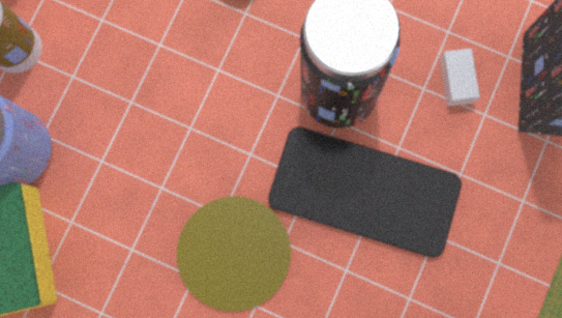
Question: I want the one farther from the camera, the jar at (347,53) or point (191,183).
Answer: point (191,183)

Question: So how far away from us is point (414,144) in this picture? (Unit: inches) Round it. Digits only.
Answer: 21

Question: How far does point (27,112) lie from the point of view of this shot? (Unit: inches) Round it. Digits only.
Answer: 20

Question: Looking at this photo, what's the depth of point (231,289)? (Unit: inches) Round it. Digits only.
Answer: 20

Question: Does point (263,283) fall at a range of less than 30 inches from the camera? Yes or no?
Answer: yes

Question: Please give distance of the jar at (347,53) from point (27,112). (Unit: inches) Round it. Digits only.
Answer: 11

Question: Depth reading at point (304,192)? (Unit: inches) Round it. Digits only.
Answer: 20

